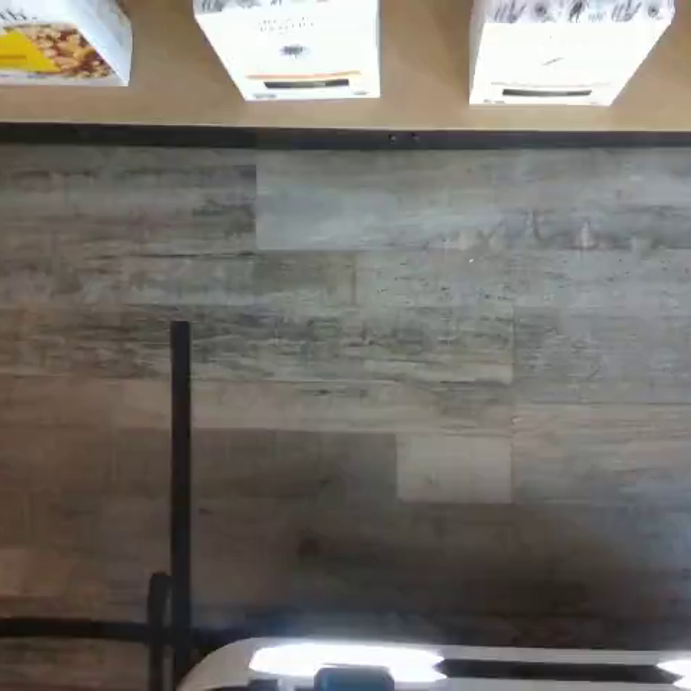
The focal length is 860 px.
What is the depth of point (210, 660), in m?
0.571
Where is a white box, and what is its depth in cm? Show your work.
Pixel: (290, 46)
Edges: (215, 51), (379, 51)
Apparent size = 379 - 215 = 164 px
Physical size ≈ 12.3 cm
Depth = focal length · physical size / apparent size = 860 · 12.3 / 164 = 64.5 cm
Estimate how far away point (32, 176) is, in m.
0.857
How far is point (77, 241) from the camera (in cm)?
85.1
